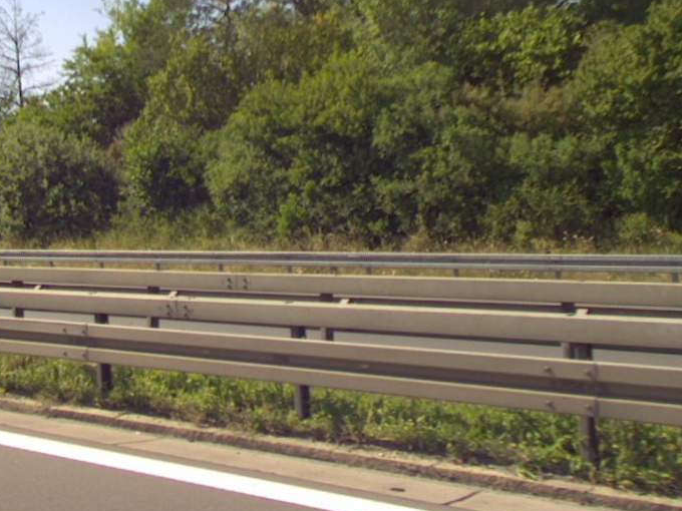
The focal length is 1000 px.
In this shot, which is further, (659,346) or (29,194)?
(29,194)

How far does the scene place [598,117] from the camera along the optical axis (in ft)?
83.2

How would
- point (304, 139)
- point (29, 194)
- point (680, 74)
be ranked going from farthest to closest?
point (29, 194) → point (304, 139) → point (680, 74)

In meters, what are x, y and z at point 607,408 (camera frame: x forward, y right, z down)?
(5.95, 1.42, 0.81)

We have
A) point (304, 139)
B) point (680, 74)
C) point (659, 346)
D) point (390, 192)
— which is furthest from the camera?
point (304, 139)

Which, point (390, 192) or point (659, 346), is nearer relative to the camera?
point (659, 346)

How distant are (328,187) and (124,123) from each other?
12.9 metres

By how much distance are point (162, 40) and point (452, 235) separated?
14.0 m

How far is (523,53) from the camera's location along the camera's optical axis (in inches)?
1098

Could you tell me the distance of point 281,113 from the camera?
1157 inches

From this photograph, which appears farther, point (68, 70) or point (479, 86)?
point (68, 70)

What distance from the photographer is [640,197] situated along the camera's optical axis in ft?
80.7

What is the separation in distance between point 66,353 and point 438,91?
813 inches

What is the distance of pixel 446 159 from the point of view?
87.0 ft

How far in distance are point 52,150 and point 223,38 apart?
23.1ft

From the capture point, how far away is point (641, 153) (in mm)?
24763

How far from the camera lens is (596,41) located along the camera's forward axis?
27.5m

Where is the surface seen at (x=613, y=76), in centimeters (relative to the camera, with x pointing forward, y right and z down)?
(2531, 624, -414)

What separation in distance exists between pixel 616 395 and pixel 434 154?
68.8 ft

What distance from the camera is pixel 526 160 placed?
84.3 ft

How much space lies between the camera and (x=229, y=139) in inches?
1240

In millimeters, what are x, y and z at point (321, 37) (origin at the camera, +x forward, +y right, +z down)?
(33867, -707, -7112)

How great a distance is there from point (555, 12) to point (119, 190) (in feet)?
48.2
